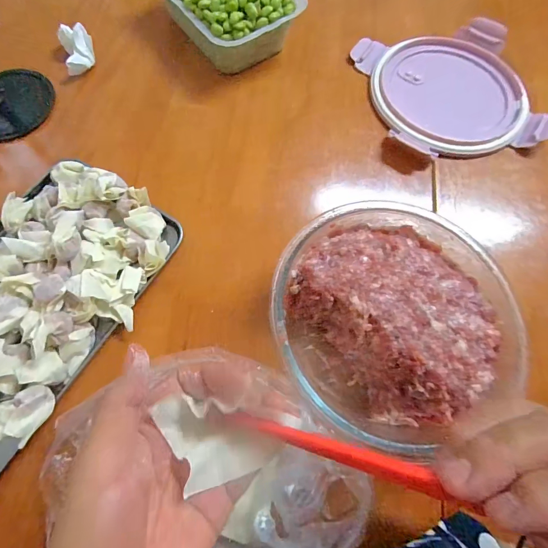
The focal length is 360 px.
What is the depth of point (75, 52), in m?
0.390
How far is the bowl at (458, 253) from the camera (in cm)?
26.6
